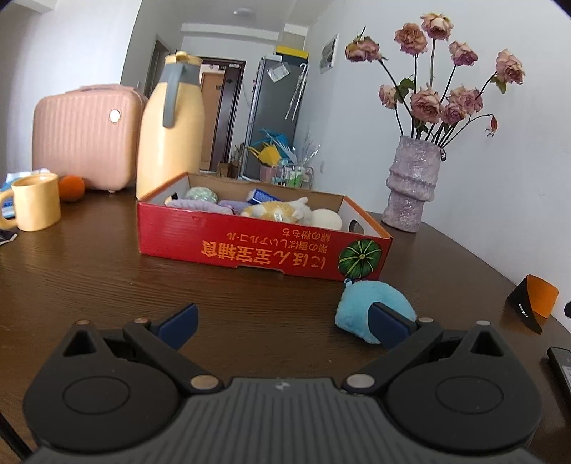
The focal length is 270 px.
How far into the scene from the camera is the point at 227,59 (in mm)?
3845

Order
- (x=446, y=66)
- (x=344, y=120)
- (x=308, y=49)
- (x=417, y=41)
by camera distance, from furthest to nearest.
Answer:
(x=308, y=49) > (x=344, y=120) > (x=446, y=66) > (x=417, y=41)

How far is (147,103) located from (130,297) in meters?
0.412

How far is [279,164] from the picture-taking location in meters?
2.454

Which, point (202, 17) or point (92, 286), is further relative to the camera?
point (202, 17)

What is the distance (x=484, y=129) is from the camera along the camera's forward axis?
56.4cm

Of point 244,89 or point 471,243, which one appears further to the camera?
point 244,89

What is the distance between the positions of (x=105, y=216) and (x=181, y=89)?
27.4cm

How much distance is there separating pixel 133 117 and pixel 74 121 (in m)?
0.153

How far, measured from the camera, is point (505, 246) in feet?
1.653

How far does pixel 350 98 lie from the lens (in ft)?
5.121

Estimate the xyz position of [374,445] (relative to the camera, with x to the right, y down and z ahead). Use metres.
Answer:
(0.017, 0.038, 0.036)

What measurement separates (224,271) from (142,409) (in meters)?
0.280

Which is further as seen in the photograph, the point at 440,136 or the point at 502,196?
the point at 440,136

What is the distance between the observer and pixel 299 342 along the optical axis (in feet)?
0.757

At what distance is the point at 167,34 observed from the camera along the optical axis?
2.758 metres

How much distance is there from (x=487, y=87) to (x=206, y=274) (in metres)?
0.881

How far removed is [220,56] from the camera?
3.785m

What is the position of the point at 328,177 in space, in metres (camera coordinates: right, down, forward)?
(0.314, -0.432, 1.843)

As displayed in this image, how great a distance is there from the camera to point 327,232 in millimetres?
317

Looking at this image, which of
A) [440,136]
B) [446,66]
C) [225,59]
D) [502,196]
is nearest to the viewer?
[502,196]

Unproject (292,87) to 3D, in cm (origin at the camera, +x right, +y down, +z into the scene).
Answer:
(9.3, -176.4, 275.9)

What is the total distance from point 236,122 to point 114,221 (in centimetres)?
450.2
